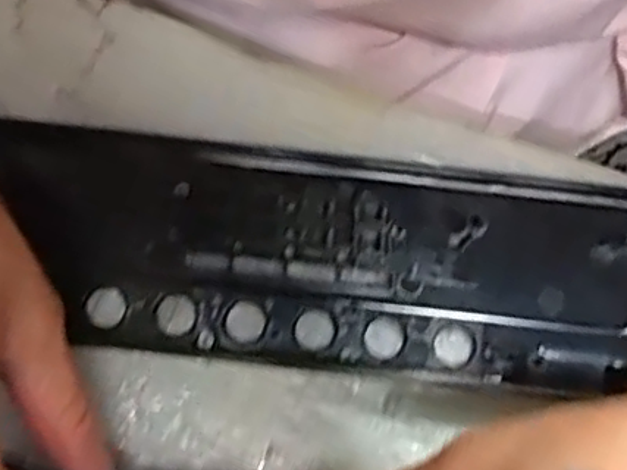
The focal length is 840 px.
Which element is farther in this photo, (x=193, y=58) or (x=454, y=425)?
(x=193, y=58)

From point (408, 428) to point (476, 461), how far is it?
74 mm

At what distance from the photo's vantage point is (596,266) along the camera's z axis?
268 mm

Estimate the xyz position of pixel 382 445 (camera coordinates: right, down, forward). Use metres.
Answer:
(0.022, 0.066, 0.263)

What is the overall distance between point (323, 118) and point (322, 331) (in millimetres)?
70

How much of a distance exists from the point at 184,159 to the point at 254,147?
23 mm

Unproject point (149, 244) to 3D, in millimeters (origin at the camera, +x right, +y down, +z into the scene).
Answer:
(-53, 3, 271)

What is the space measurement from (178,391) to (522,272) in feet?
0.38

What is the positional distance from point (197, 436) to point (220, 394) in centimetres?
1.5

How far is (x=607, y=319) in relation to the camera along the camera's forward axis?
0.26 meters

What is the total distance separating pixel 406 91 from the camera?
1.091 feet

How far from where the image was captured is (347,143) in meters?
0.28

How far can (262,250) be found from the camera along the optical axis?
269 mm

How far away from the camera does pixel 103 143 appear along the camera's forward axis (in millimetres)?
277

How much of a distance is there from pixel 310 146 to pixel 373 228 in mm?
35

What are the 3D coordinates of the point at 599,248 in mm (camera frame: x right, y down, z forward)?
(91, 4, 266)

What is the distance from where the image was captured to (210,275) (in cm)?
26.7

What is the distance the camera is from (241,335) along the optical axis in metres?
0.27

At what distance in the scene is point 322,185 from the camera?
0.27 meters
